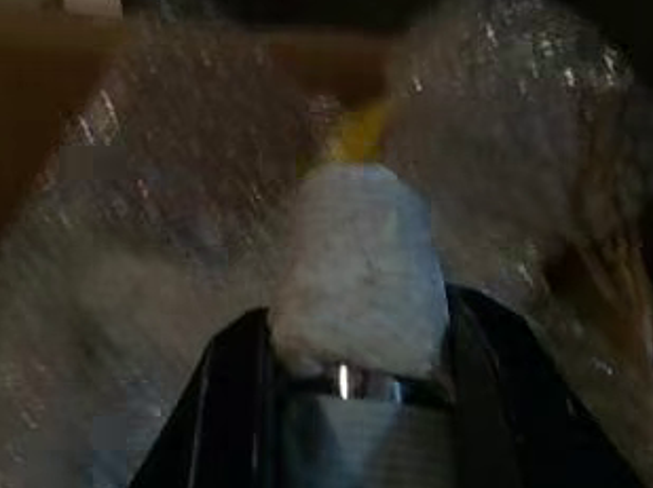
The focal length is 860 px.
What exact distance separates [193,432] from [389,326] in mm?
26

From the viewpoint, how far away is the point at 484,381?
92 mm

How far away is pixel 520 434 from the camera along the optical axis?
82 millimetres

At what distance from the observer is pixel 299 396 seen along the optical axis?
3.78 inches

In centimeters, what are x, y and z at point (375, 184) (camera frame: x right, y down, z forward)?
(0.6, -0.8, 11.6)

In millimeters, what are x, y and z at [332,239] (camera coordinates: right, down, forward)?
(1, -1, 107)

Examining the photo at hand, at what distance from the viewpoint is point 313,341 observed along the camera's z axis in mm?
98

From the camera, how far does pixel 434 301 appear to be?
0.105 metres

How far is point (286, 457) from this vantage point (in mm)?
93

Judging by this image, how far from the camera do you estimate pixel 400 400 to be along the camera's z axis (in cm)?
9.6

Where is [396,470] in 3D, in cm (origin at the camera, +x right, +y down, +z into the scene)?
(0.7, 2.4, 9.3)

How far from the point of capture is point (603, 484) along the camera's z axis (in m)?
0.078

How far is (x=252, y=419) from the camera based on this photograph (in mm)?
87
